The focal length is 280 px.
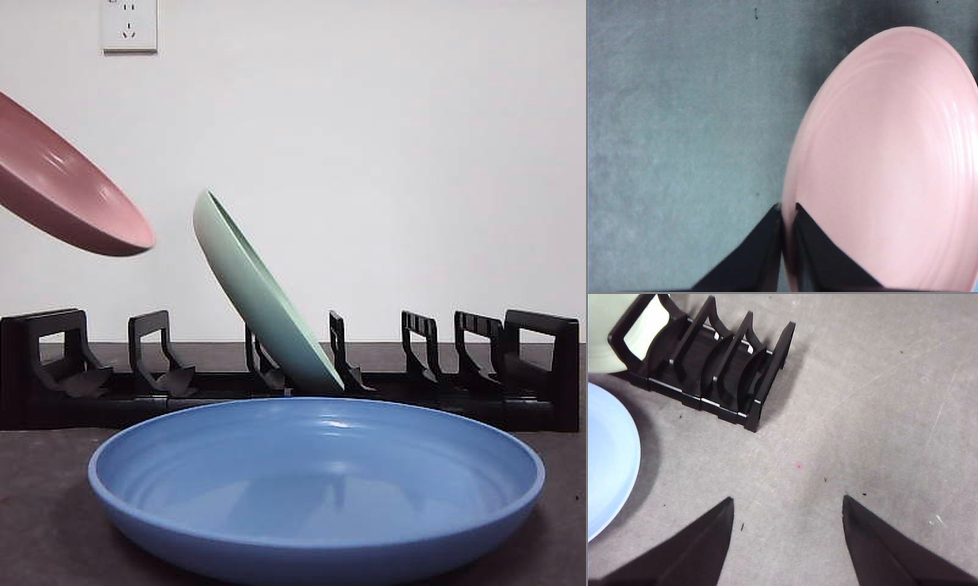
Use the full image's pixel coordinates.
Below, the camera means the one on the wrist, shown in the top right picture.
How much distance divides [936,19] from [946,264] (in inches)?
11.50

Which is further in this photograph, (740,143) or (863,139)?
(740,143)

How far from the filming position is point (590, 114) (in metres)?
0.418

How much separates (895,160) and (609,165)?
402 mm

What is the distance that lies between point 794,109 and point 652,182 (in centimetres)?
22.8

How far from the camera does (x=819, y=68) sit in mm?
370

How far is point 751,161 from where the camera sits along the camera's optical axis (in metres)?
0.379

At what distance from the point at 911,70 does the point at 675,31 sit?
0.341m

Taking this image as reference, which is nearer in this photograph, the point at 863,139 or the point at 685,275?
the point at 863,139

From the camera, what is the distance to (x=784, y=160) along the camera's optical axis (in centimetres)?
37.3

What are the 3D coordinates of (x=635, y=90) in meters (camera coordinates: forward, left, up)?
(0.408, 0.223, 0.082)

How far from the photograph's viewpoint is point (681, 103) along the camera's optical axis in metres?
0.397

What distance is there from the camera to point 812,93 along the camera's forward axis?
1.214 feet

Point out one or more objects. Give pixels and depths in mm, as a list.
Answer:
- pink plate (886, 165): 198 mm

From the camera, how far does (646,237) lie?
0.398 m

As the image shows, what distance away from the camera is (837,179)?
0.172 m

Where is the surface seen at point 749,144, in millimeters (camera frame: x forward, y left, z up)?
(380, 52, 3)

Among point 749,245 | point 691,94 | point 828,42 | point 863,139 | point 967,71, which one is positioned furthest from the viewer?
point 691,94
